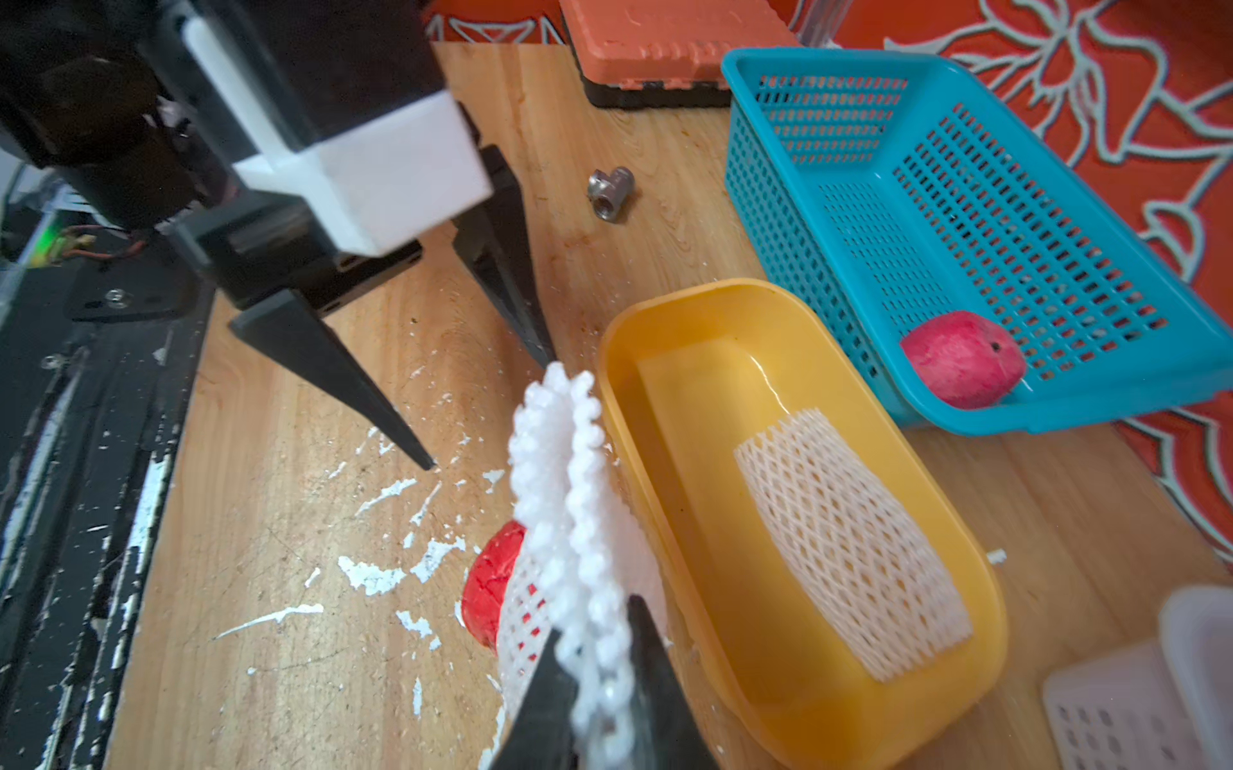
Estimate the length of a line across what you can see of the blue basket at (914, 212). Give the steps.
Real size ≈ 36.0 cm
Edge pixels: (741, 50), (1107, 420)
Apparent size = √((1107 − 741)² + (420 − 50)²) = 520 px
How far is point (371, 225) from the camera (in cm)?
9.6
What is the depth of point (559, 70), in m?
0.53
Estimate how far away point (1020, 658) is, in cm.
27.4
